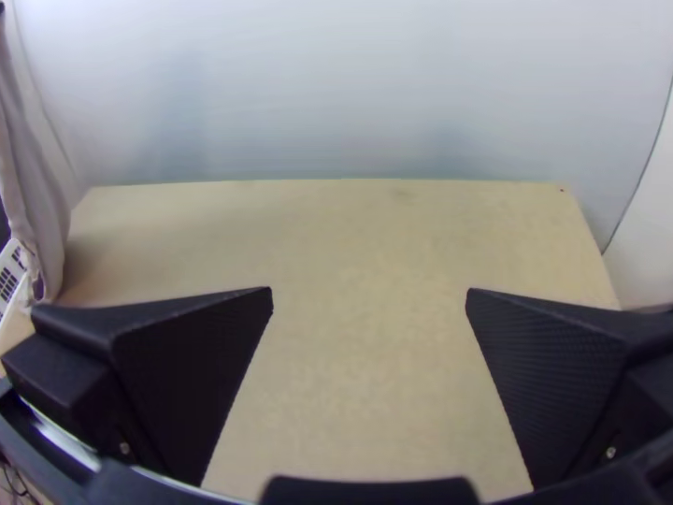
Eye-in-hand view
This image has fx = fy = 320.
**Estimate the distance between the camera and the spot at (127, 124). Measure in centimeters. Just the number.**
71.2

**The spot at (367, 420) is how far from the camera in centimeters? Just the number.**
30.1

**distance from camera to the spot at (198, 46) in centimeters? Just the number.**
52.1

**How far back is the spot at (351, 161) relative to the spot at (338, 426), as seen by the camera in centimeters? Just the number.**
37.3

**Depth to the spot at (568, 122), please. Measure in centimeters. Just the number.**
48.1

